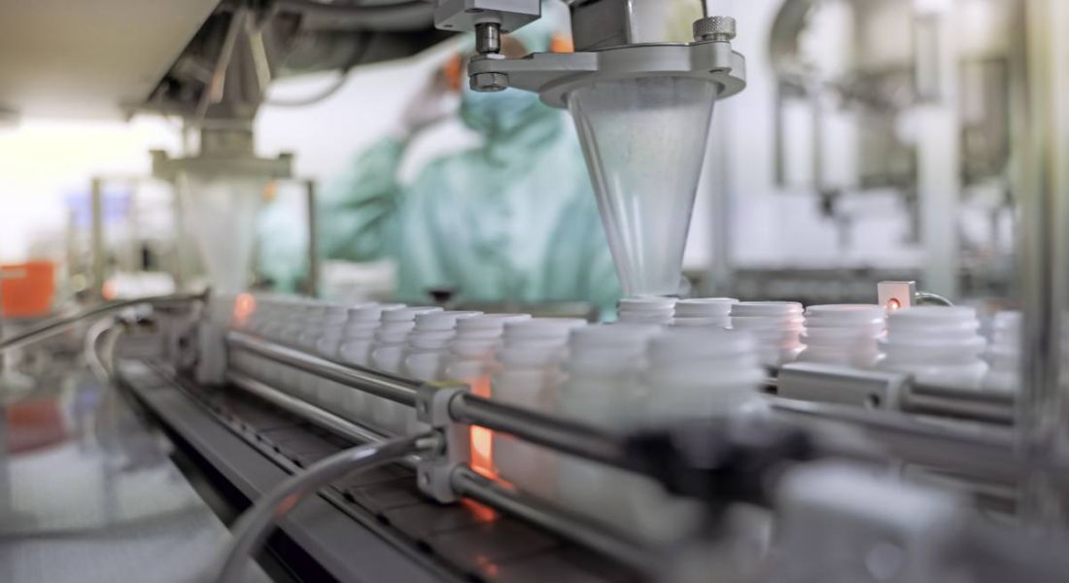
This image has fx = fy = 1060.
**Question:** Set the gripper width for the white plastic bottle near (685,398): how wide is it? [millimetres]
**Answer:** 38

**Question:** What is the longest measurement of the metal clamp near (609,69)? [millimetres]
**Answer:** 145

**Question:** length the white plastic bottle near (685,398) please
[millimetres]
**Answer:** 72

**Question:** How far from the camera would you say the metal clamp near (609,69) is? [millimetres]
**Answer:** 561

